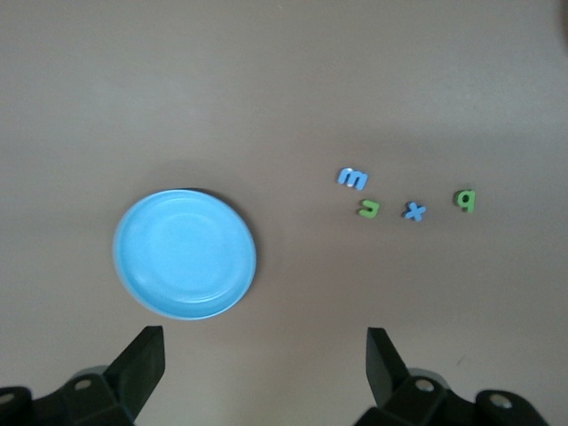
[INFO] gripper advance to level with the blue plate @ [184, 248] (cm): 34.1
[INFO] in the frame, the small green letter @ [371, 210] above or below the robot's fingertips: above
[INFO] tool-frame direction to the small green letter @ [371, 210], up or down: up
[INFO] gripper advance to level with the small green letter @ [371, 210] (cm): 33.4
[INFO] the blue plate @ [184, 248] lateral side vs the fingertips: left
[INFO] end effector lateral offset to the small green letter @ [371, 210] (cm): right 13.1
